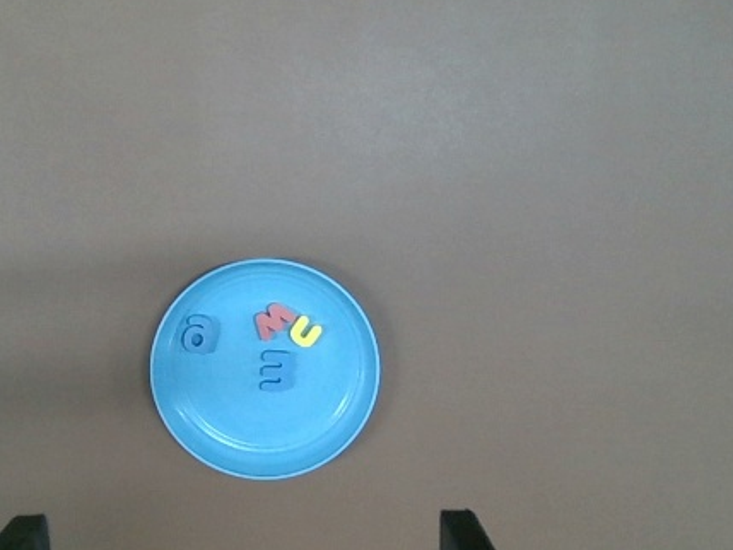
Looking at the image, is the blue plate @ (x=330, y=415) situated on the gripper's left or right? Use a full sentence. Aligning the TCP with the blue plate @ (x=330, y=415) requires a shift to the right.
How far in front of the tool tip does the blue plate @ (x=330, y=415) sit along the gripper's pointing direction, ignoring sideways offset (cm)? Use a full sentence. The blue plate @ (x=330, y=415) lies ahead of the gripper tips, along the gripper axis, by 41.7 centimeters.
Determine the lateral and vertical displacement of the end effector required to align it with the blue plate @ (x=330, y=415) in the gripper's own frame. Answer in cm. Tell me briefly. Go 5.0 centimeters to the right and 10.9 centimeters down.
